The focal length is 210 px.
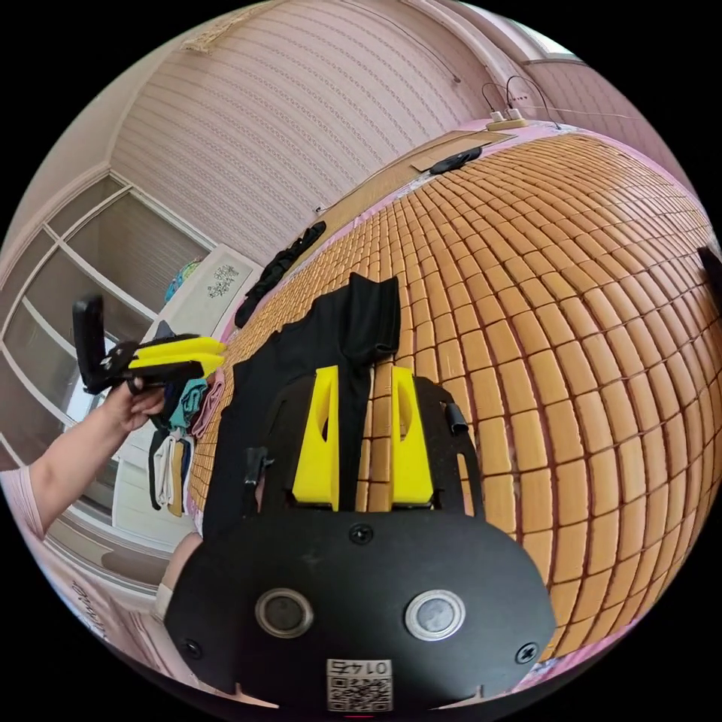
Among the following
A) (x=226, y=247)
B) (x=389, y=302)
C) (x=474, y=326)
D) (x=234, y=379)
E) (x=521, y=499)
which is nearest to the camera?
(x=521, y=499)

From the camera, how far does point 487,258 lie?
0.208 m

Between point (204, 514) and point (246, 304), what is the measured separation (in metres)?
1.089

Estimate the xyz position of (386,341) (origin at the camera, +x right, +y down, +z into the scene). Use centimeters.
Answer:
(3.0, -3.1, 24.4)

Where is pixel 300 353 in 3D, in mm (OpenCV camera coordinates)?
(-115, -29, 393)

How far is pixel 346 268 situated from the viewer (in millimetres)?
459

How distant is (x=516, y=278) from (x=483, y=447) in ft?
0.562

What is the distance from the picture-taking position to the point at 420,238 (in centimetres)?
32.4

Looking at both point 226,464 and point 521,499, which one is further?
point 226,464

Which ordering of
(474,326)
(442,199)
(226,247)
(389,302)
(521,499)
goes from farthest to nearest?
(226,247), (442,199), (389,302), (474,326), (521,499)

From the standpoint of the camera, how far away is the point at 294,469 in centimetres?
6.5

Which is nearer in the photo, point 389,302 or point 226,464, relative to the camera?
point 389,302

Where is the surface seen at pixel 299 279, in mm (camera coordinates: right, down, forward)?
(-225, -328, 721)

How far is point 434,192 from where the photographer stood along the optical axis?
38.8 centimetres

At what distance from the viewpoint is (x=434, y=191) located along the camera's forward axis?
1.275ft

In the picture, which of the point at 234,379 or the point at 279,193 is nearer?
the point at 234,379

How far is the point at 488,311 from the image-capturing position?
180 millimetres

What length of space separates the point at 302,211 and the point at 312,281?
141.4 centimetres

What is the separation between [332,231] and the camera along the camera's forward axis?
2.695ft

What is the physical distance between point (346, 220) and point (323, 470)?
96.0cm

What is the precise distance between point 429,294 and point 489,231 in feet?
0.443

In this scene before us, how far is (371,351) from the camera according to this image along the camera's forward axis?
9.40 inches

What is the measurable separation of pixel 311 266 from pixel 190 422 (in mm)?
748
